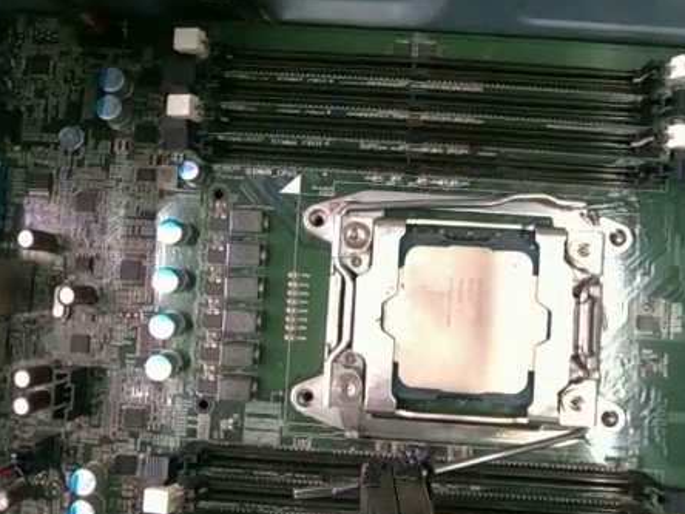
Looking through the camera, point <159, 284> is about 188 mm away.
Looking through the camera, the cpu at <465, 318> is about 185 mm away.
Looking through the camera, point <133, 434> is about 195 mm away.
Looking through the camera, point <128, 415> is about 195 mm away.
